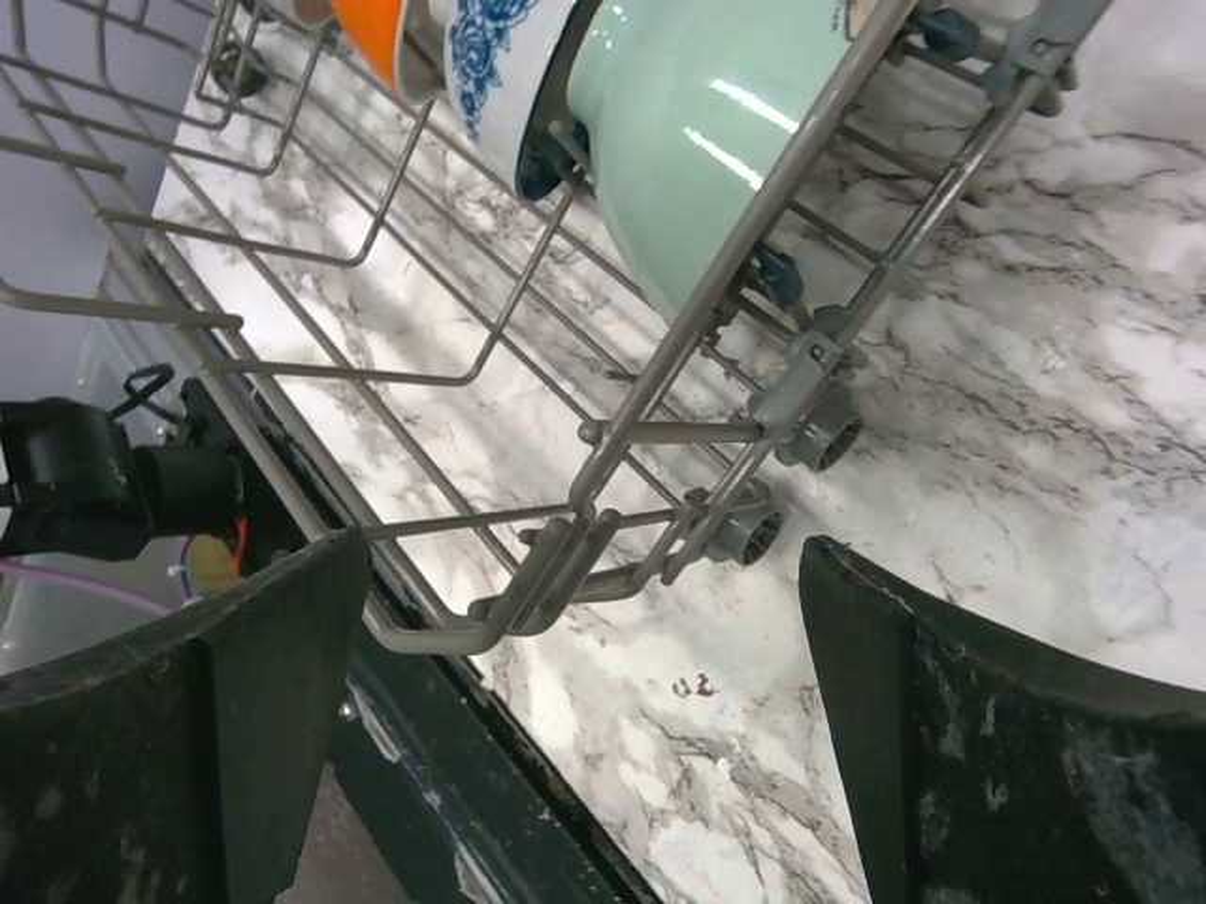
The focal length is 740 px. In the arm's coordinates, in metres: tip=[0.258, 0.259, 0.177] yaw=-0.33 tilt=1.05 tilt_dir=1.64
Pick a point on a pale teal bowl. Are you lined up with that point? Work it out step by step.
Pale teal bowl: pixel (692, 93)
Spot straight below the gripper: (836, 523)
Offset right in the image: about 0.016 m, after correcting for the viewing angle (in raw pixels, the point is left of the landing spot)
Offset up in the image: about 0.101 m
Image right, in the arm's axes = (cos(yaw), sin(yaw)) = (cos(-0.33), sin(-0.33)) = (0.946, -0.324)
Image up, in the arm's axes = (-sin(yaw), cos(yaw)) = (0.324, 0.946)
Move = offset right * image right + offset up * image up = 0.016 * (0.946, -0.324) + 0.101 * (0.324, 0.946) = (0.048, 0.090) m
Goal = tip + move = (0.258, 0.259) + (0.048, 0.090) = (0.306, 0.349) m
Length of the move = sqrt(0.048^2 + 0.090^2) = 0.102 m
Lined up (within 0.02 m)? 0.102 >= 0.02, so no
